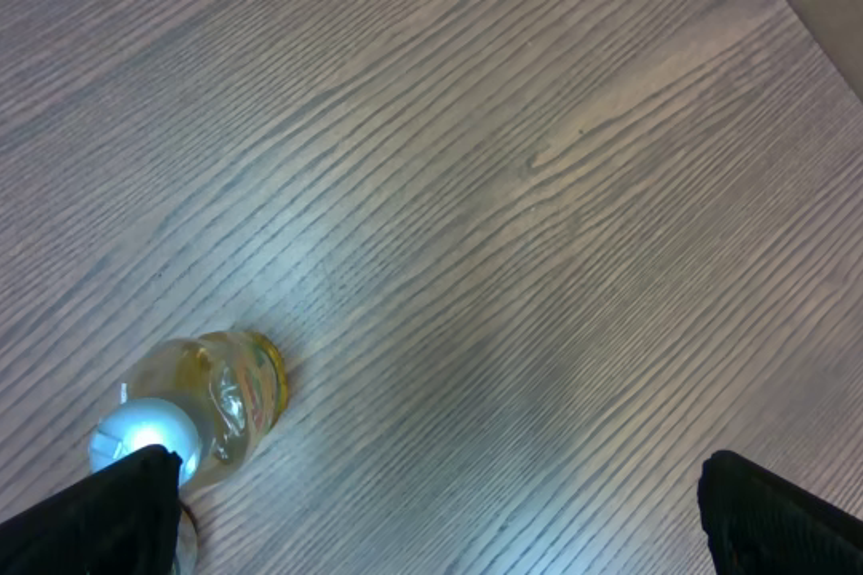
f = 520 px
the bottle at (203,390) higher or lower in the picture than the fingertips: Higher.
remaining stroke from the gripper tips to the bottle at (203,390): 0.097 m.
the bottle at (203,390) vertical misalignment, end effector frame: Down 0.052 m.
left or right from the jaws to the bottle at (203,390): Left.
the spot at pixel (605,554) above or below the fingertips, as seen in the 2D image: Below.
